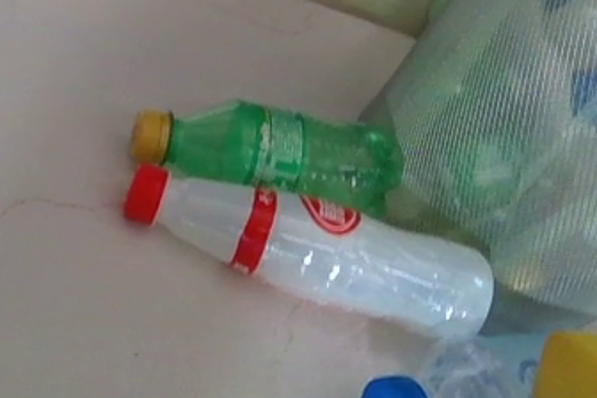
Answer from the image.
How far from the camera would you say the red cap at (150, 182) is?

roughly 361 millimeters

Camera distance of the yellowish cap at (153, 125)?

roughly 392 millimeters

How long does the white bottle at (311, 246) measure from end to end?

roughly 202 millimeters

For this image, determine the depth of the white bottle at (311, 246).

roughly 360 millimeters

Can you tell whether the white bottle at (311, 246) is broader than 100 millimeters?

no

